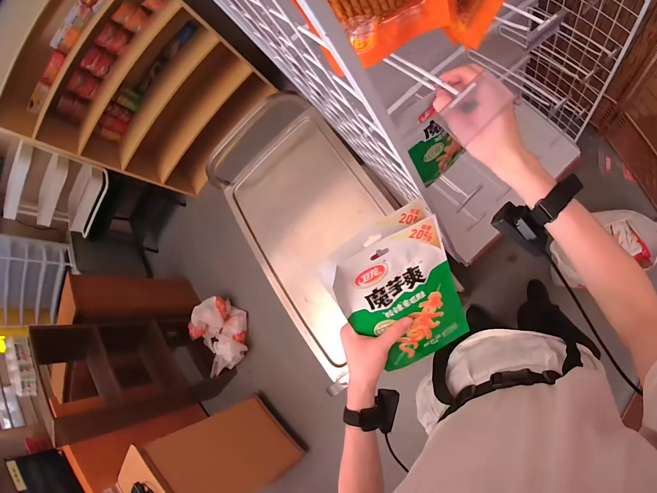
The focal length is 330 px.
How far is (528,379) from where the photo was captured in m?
0.343

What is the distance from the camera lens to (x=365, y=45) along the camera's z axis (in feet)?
0.886

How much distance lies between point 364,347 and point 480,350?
189mm

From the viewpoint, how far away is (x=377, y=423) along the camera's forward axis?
448mm

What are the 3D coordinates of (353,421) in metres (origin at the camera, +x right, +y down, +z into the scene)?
(0.023, 0.248, 0.424)

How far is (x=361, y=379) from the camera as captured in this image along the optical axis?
0.427 meters

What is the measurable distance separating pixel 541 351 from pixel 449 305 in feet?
0.520

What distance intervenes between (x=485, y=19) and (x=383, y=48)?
14.1 centimetres

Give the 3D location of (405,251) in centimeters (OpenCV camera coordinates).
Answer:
(9.2, 0.6, 38.6)

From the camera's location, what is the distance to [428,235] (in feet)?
1.237

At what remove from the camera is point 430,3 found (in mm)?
242

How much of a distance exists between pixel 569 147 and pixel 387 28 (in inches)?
43.15

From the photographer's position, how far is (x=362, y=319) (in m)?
0.427

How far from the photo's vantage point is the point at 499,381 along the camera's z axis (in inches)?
14.39

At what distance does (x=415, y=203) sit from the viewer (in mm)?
398

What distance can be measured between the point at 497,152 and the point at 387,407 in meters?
0.395

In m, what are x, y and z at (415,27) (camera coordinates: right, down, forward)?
(0.068, -0.219, 0.266)
